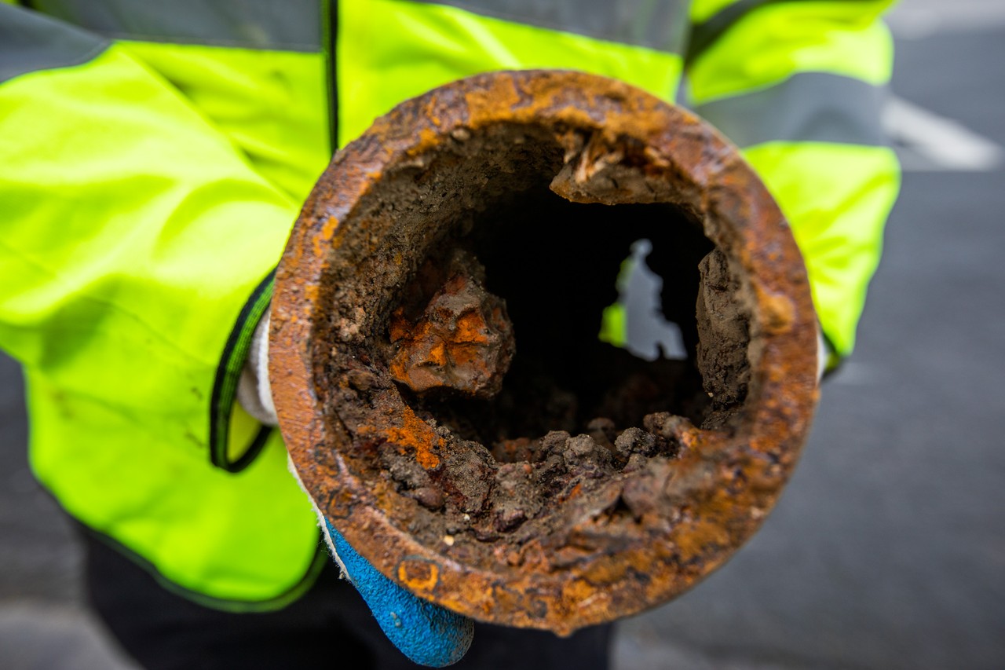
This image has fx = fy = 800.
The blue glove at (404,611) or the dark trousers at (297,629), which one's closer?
The blue glove.

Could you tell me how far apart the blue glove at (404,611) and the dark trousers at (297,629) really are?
~21.6 cm.

